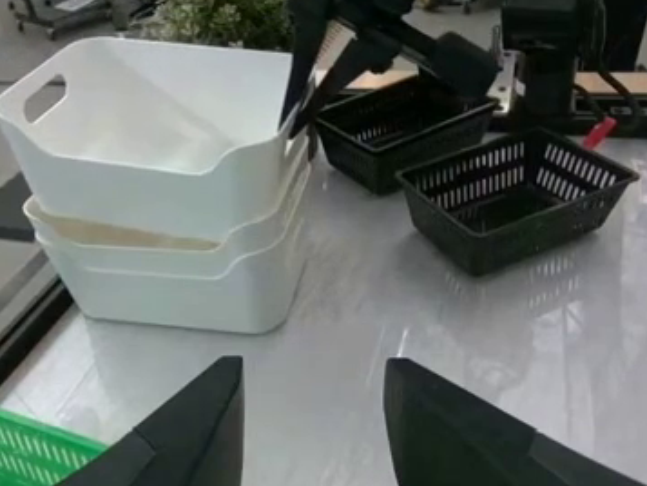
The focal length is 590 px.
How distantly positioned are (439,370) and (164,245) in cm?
20.4

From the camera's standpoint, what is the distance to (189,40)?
1.815 feet

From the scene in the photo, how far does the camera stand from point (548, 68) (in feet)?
2.065

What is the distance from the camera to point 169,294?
16.58 inches

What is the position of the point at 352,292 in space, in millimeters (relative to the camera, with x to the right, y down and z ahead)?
(22, 40, 468)

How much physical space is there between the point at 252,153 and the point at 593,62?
0.467 m

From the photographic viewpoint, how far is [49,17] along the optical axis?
4.163m

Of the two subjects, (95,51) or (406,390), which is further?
(95,51)

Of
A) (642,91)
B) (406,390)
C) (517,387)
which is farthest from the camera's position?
(642,91)

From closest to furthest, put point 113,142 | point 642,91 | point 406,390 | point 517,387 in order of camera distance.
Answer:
point 406,390 < point 517,387 < point 113,142 < point 642,91

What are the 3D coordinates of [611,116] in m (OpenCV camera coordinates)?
(0.288, -0.126, 0.630)

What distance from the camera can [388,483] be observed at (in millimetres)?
335

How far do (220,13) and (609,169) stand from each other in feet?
1.170

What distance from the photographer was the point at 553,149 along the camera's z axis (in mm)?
542

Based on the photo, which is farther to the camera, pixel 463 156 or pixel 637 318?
pixel 463 156

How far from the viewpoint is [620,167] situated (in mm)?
488

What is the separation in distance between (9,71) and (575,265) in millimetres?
4044

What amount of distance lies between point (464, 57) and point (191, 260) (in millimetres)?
212

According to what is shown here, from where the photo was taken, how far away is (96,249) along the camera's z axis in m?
0.402

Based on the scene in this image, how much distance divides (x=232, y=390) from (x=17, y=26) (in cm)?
526.9

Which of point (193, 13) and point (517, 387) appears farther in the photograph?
point (193, 13)

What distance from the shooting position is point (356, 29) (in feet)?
1.214

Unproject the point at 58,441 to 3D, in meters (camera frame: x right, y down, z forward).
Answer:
(-0.146, 0.109, 0.304)
